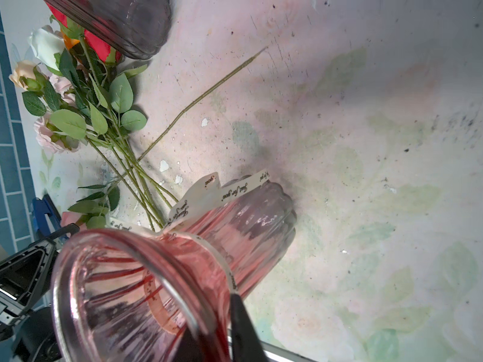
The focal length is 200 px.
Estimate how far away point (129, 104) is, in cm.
32.6
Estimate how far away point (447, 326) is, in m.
0.204
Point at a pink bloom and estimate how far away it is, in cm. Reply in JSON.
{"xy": [57, 147], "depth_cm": 39.7}
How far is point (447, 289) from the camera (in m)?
0.200
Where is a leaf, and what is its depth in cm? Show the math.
Pixel: (69, 121)
Edge pixels: (64, 132), (74, 112)
Apparent size = √((74 − 64)² + (132 − 112)²) = 22 px
Real size ≈ 3.7 cm
Distance from the camera = focal length × real size ÷ apparent size = 200 × 3.7 ÷ 22 = 33.6 cm
